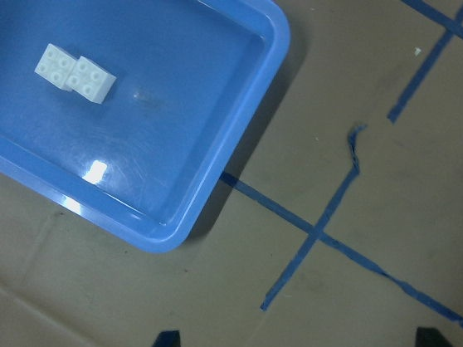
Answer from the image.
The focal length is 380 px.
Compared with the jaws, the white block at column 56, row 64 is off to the left.
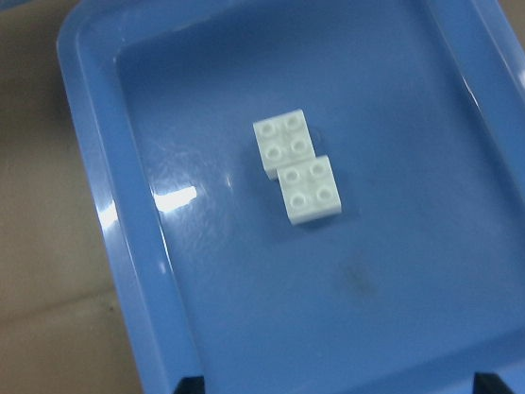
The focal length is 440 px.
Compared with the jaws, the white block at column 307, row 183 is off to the left.
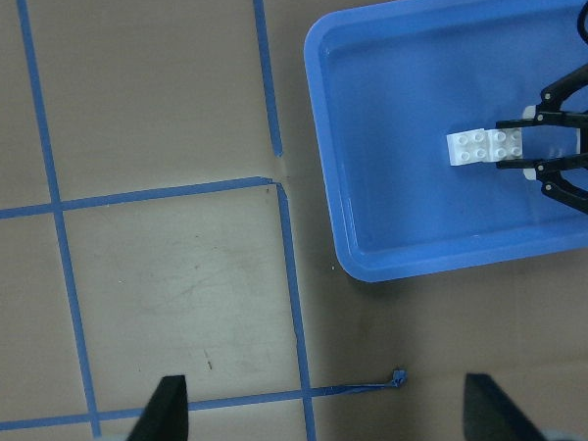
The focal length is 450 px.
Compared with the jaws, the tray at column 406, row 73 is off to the right.
